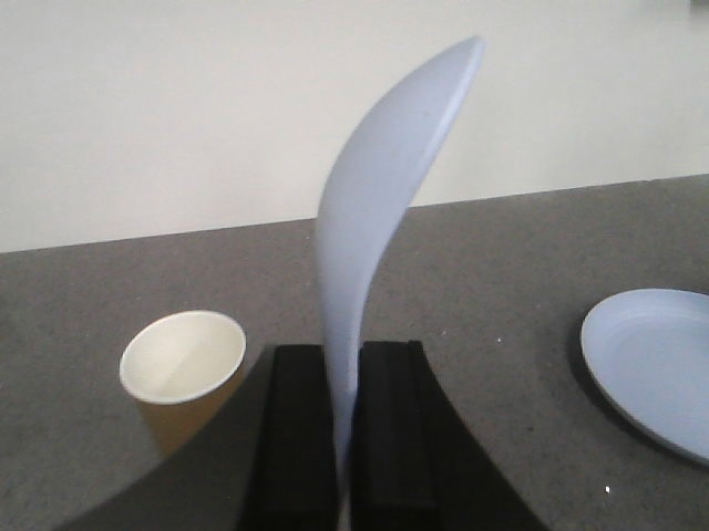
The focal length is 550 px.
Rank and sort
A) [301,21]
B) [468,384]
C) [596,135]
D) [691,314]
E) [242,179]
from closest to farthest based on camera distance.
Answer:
[468,384] < [691,314] < [301,21] < [242,179] < [596,135]

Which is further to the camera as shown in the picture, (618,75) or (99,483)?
(618,75)

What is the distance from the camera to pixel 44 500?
17.23 inches

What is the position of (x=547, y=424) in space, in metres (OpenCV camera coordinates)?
(0.186, 0.161, 0.496)

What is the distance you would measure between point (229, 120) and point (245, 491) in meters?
0.68

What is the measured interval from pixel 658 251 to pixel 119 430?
2.191 feet

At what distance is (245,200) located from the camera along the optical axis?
2.538ft

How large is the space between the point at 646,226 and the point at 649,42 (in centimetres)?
25.3

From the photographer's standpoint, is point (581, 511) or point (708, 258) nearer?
point (581, 511)

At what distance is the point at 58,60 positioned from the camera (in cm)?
63.2

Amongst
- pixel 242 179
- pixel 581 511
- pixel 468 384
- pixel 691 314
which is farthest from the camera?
pixel 242 179

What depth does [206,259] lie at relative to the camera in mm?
723

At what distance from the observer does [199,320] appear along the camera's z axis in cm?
44.0

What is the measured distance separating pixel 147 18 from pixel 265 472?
0.66 metres

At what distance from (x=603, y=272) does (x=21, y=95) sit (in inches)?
28.63

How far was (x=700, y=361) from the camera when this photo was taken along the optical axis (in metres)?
0.55

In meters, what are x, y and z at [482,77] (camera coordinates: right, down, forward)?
(0.190, -0.225, 0.739)

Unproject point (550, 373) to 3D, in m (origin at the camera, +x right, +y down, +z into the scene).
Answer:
(0.207, 0.128, 0.546)

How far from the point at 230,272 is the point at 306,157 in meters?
0.19

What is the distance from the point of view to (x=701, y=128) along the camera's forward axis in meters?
0.85

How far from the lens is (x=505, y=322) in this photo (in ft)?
2.01

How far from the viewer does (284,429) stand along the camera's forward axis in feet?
0.30

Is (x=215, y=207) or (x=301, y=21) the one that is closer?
(x=301, y=21)
